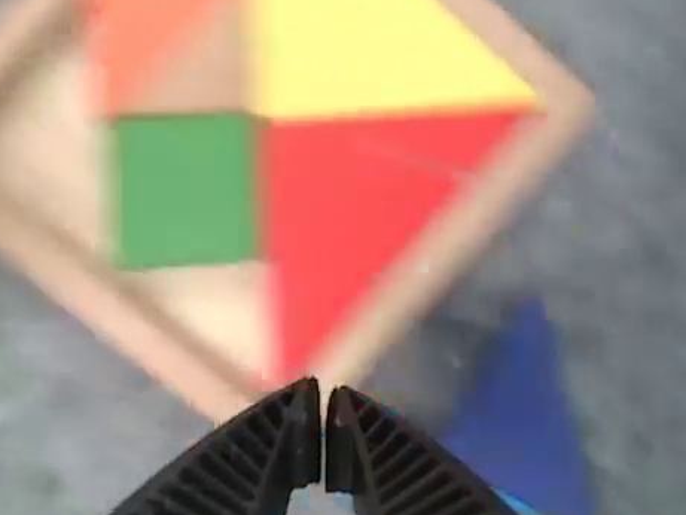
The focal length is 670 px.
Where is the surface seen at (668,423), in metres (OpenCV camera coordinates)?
(0.086, 0.044, 0.178)

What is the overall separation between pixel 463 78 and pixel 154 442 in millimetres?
118

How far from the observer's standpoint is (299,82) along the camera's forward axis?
0.541ft

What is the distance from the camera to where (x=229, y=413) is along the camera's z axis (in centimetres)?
16.3

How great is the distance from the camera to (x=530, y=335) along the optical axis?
0.167m

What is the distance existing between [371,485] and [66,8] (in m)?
0.135

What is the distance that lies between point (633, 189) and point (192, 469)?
13.5 cm

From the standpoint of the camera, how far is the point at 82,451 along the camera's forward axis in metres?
0.168

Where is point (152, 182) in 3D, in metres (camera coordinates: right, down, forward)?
(-0.047, -0.018, 0.167)

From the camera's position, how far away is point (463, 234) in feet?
0.543

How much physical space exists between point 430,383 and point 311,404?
64 millimetres

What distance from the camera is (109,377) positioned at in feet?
0.556

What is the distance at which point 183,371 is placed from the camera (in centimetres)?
16.2

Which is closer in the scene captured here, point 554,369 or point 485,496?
point 485,496

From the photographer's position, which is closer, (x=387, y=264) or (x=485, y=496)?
(x=485, y=496)

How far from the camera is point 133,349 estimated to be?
162 millimetres
